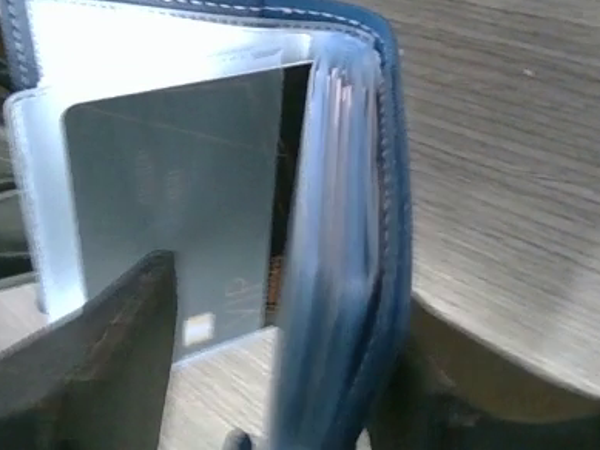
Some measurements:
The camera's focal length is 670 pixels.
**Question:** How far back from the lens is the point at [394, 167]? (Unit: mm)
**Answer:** Approximately 105 millimetres.

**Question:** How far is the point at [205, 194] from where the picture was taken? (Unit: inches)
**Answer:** 5.7 inches, roughly.

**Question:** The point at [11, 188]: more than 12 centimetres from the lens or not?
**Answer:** yes

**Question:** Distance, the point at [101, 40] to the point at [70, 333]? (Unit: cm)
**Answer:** The distance is about 6.7 centimetres.

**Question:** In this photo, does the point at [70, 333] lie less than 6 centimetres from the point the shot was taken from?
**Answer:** no

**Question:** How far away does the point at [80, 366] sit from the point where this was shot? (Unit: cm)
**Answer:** 8.3 centimetres or so.

